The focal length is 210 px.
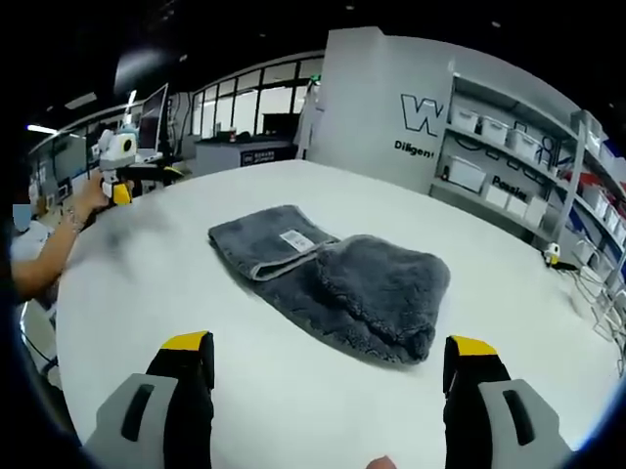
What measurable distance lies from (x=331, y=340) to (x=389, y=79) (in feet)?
9.353

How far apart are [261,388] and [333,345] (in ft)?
0.292

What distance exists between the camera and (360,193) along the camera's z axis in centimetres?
67.7

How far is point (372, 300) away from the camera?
218mm

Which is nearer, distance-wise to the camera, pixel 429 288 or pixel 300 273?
pixel 429 288

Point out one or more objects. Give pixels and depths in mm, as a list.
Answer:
- small white label [296, 241]: 322 mm
- white worktop [196, 313]: 205 mm

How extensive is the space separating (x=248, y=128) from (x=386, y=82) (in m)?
3.260

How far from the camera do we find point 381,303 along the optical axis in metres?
0.216

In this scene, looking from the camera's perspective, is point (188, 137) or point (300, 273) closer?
point (300, 273)

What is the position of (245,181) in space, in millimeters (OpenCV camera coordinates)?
(-282, -223, 671)

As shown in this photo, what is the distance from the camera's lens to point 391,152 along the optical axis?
7.608ft

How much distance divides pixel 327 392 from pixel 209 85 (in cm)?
690.4

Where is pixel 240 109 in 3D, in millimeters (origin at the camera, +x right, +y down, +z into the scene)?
(-2007, -3198, 3855)

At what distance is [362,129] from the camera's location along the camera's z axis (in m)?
2.341

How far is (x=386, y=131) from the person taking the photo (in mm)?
2232

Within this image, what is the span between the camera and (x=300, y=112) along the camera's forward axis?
2279 mm

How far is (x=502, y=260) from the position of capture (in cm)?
42.3

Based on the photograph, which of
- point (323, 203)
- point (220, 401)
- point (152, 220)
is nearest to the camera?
point (220, 401)
